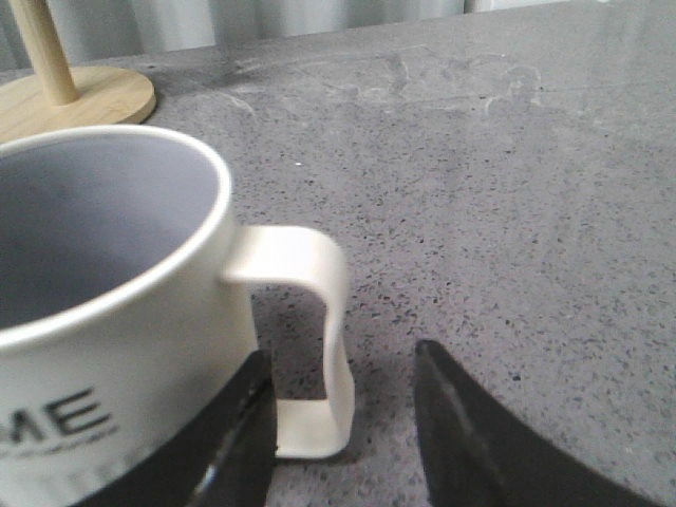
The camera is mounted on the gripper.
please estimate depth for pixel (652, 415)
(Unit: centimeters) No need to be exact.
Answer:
18 centimeters
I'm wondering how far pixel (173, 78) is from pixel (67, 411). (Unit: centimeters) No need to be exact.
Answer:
39 centimeters
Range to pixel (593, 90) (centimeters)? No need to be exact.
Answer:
38 centimeters
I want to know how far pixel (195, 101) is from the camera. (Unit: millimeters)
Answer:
402 millimeters
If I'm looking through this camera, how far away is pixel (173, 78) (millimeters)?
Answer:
440 millimeters
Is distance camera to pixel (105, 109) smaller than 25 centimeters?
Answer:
No
